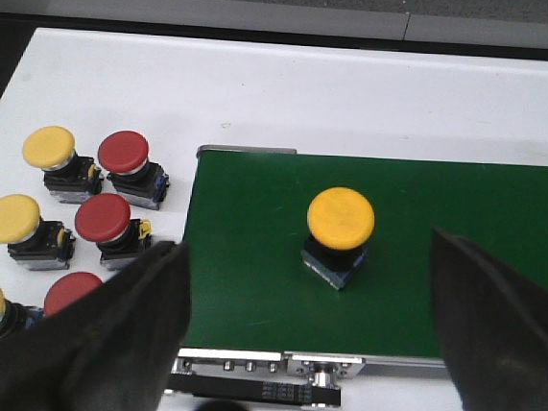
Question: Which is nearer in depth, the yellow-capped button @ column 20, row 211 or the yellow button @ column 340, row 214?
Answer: yellow button

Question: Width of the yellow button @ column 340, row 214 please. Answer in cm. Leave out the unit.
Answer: 3.9

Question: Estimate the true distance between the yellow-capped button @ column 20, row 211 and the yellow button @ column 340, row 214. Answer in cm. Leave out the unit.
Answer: 22.7

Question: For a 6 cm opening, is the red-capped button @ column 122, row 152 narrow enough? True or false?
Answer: True.

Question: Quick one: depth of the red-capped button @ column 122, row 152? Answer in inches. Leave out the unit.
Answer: 14.2

